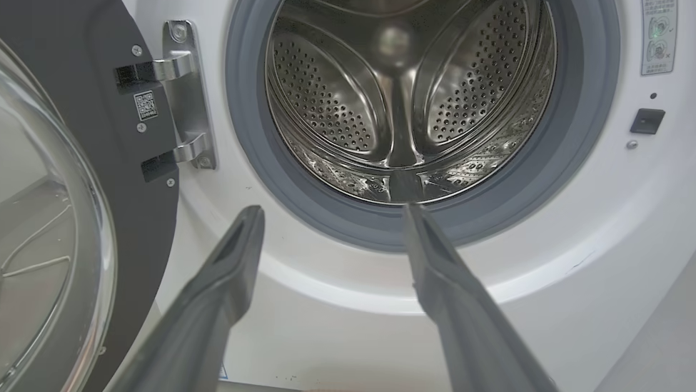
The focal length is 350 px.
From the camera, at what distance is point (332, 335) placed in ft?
1.547

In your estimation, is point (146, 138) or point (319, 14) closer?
point (146, 138)

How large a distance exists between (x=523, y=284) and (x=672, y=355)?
513 mm

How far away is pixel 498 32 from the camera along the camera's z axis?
641 mm

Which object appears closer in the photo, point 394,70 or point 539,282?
point 539,282

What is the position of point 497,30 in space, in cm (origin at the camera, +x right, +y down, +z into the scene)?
(26.9, -29.9, 63.9)

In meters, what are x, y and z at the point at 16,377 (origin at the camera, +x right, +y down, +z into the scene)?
(-0.224, 0.123, 0.226)

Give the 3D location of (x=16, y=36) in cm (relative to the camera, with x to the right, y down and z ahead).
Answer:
(-18.9, -9.1, 19.1)

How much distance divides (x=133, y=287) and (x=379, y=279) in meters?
0.263

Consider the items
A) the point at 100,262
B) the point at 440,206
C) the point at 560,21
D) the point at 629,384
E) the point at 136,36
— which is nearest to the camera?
the point at 100,262

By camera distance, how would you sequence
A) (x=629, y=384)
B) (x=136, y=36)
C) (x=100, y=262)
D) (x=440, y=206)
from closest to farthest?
(x=100, y=262)
(x=136, y=36)
(x=440, y=206)
(x=629, y=384)

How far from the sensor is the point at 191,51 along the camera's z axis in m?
0.309

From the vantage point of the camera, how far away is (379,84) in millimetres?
686

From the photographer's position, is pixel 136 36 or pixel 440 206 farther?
pixel 440 206

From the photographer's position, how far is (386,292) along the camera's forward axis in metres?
0.445

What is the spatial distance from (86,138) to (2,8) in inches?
3.42

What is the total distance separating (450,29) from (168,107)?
527 millimetres

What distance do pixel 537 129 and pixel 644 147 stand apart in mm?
93

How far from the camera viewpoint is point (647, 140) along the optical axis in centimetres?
31.8

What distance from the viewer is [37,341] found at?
0.238 metres

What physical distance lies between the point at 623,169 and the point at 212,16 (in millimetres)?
399

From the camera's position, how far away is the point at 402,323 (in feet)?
1.461

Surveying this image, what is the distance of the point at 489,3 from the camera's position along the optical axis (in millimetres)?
616
